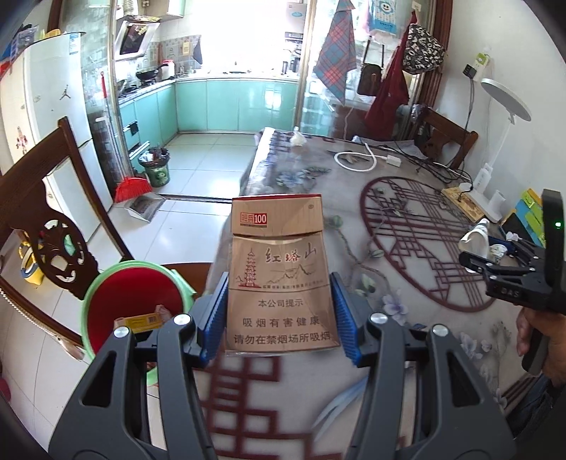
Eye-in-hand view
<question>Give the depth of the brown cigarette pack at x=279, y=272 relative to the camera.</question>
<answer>About 10.9 centimeters</answer>
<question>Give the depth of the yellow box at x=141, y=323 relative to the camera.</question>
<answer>About 36.1 centimeters</answer>
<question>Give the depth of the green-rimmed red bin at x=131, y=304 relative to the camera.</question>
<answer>About 38.6 centimeters</answer>
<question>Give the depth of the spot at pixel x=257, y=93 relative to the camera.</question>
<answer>About 221.3 centimeters</answer>
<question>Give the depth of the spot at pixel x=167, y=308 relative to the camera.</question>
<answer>About 45.6 centimeters</answer>
